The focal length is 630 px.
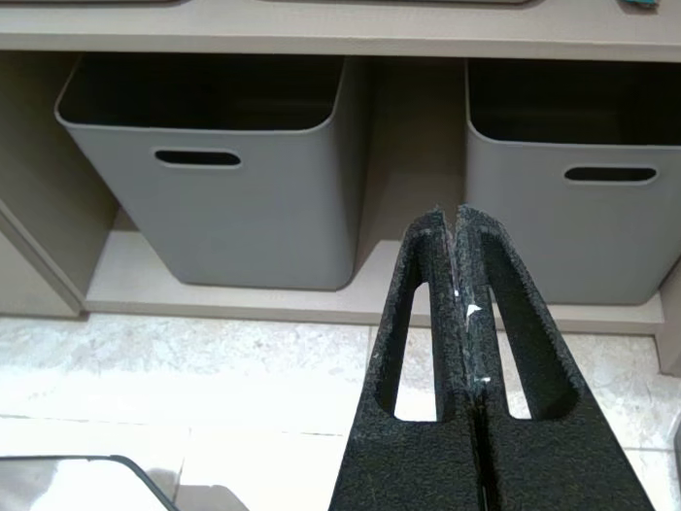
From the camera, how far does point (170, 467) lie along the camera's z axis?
756 millimetres

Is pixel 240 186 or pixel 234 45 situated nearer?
pixel 234 45

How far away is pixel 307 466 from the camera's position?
0.738 meters

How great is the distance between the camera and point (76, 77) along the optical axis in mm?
617

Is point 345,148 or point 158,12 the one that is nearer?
point 158,12

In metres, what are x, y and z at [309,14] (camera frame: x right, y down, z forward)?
(-0.023, -0.178, 0.465)

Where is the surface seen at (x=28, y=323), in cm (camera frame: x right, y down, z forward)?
(-41.3, 9.1, 87.9)

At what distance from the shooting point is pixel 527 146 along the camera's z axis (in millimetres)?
522

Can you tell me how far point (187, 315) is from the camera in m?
0.860

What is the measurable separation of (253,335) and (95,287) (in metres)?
0.214

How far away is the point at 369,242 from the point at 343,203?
18.7 centimetres

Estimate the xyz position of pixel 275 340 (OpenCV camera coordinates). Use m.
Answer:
(-0.083, 0.109, 0.828)

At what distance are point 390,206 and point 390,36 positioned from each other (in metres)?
0.439

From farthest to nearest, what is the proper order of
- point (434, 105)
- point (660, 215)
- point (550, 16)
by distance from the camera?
point (434, 105)
point (660, 215)
point (550, 16)

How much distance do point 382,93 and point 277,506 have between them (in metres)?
0.620

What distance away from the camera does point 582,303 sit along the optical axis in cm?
75.4

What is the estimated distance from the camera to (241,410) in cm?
78.4

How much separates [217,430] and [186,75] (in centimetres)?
44.0

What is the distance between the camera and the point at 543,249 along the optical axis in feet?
2.151

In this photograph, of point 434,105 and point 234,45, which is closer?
point 234,45

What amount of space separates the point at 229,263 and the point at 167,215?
11.2 cm

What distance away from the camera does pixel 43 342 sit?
0.862 meters

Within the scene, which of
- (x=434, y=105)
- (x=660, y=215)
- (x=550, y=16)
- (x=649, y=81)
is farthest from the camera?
(x=434, y=105)
